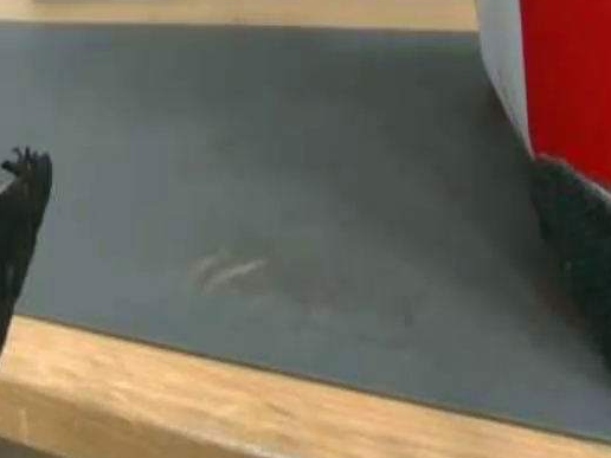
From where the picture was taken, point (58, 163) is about 33.5 centimetres away.
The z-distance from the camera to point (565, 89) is 20.0 centimetres.
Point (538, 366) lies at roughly 21.4 centimetres from the camera.
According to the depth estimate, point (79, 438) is 20.9 centimetres from the camera.
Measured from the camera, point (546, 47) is 20.3 centimetres away.
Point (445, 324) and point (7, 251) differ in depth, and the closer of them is point (7, 251).
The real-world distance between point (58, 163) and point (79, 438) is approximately 16.7 centimetres.
